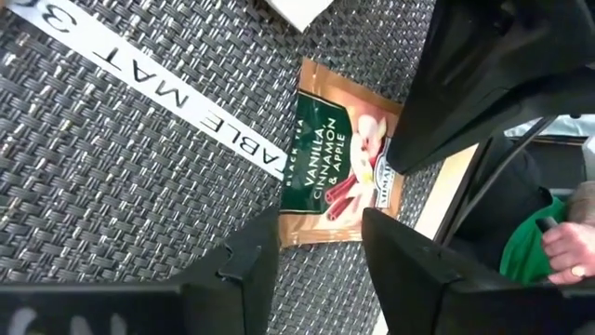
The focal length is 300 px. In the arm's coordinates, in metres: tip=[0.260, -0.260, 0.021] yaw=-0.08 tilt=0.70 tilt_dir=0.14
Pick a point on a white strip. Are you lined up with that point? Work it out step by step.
White strip: pixel (57, 17)
Spot straight below the gripper: (301, 211)
Error right in the image ≈ -0.068 m
Error up in the image ≈ 0.062 m
Image right, in the arm's axes = (cos(yaw), sin(yaw)) = (cos(-0.08), sin(-0.08)) = (0.997, -0.080)
Image up, in the arm's axes = (-sin(yaw), cos(yaw)) = (0.080, 0.997)
Move = error right * image right + error up * image up = -0.068 * (0.997, -0.080) + 0.062 * (0.080, 0.997) = (-0.063, 0.067) m
New position = tip + move = (0.260, -0.260) + (-0.063, 0.067) = (0.197, -0.193) m
Length of the move = sqrt((-0.063)^2 + 0.067^2) = 0.092 m
Lined up (within 0.02 m)? 0.092 >= 0.02, so no
